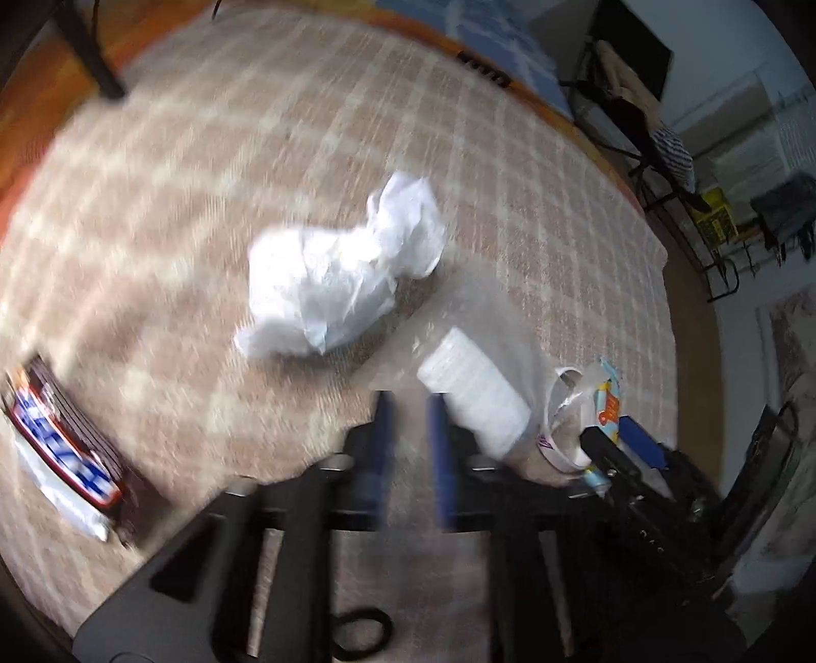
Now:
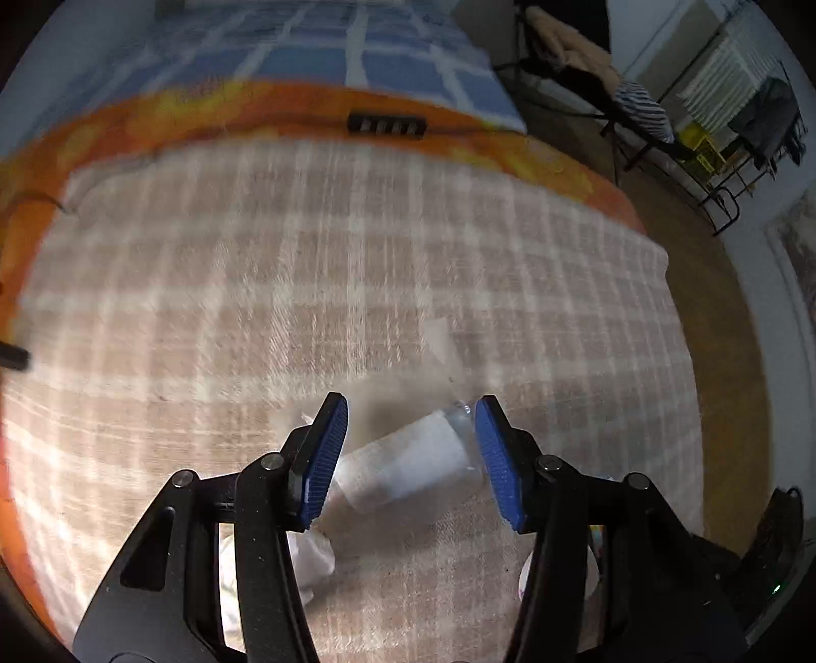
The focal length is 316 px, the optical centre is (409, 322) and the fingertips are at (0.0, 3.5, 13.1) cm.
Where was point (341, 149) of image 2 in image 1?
[457, 66]
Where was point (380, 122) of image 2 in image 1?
[480, 66]
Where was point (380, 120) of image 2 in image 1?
[480, 64]
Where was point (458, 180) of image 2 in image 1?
[528, 119]
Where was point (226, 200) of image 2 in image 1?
[371, 56]
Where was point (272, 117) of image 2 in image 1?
[404, 29]
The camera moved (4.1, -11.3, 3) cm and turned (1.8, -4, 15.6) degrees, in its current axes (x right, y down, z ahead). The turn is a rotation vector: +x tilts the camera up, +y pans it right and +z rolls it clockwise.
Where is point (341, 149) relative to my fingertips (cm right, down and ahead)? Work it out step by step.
Same point in image 1: (457, 66)
Lens distortion: too large to triangulate
Estimated depth ≈ 19.0 cm
Right of the camera ≈ -4.7 cm
Down from the camera ≈ -11.9 cm
From the fingertips = (right, down, depth) − fingertips = (-4.7, -11.9, 19.0) − (0.0, 3.5, 13.1) = (-4.7, -15.4, 5.9) cm
Between the fingers? no
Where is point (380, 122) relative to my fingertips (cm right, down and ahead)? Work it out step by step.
Same point in image 1: (480, 66)
Lens distortion: too large to triangulate
Estimated depth ≈ 21.6 cm
Right of the camera ≈ -2.3 cm
Down from the camera ≈ -16.2 cm
From the fingertips = (right, down, depth) − fingertips = (-2.3, -16.2, 21.6) − (0.0, 3.5, 13.1) = (-2.3, -19.7, 8.5) cm
Between the fingers? no
